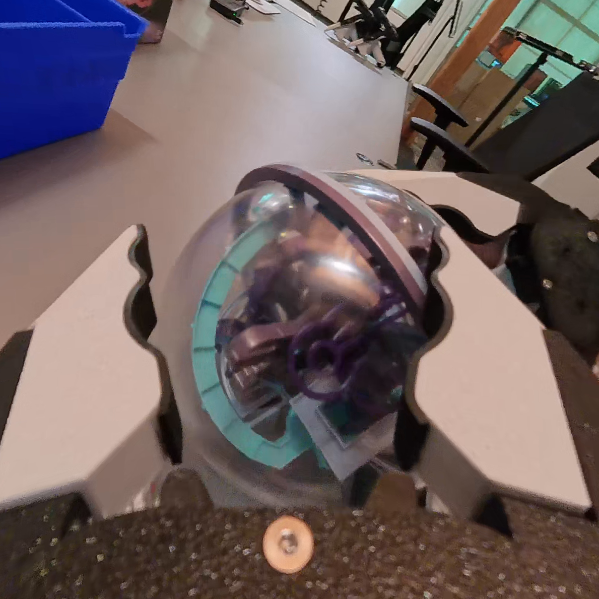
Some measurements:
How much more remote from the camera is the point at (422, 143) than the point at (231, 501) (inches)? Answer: approximately 156.4 in
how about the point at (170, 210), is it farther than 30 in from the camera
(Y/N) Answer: N
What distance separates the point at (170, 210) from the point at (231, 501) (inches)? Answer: approximately 9.0 in
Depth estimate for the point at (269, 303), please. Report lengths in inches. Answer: approximately 5.3 in
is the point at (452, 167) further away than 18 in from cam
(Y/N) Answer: Y
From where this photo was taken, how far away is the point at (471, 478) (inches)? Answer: approximately 2.6 in
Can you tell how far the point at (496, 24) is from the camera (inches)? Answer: approximately 128.3 in
